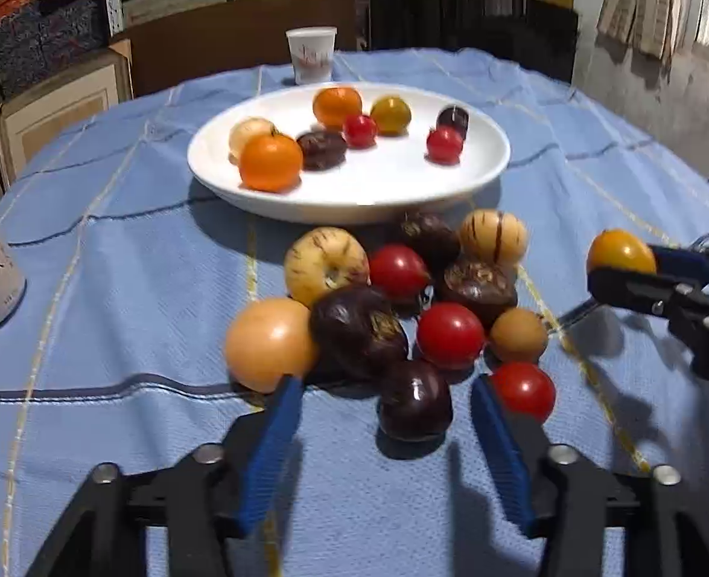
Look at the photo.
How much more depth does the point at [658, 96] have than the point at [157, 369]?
About 82.1 cm
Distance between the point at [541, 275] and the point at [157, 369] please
About 21.9 cm
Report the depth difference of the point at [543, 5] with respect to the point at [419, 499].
About 94.7 cm
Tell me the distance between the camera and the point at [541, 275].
About 20.5 cm
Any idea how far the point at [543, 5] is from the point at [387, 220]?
About 163.1 cm
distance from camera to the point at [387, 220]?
About 20.4 cm
